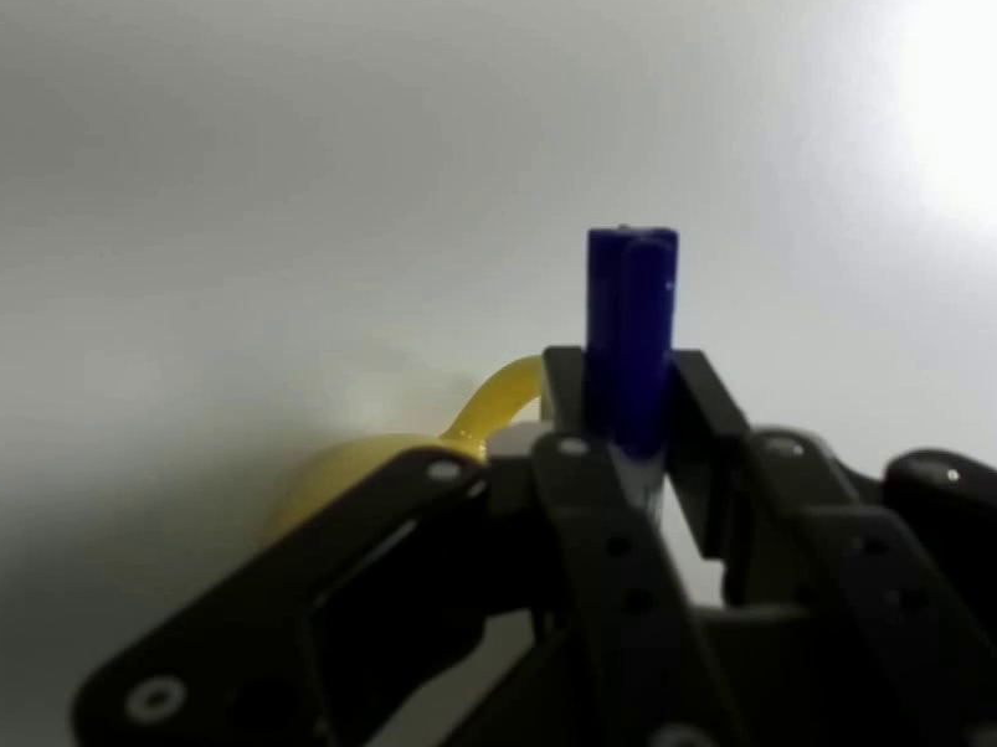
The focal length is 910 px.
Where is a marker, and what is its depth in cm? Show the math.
Pixel: (631, 314)
Endpoints: (586, 369), (667, 371)
Size in the image = √((667 - 586)² + (371 - 369)²) = 81 px
Physical size ≈ 1.3 cm
Depth = focal length · physical size / size in the image = 910 · 1.3 / 81 = 14.6 cm
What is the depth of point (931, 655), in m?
0.080
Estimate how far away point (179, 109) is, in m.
0.257
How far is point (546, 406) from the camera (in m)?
0.152
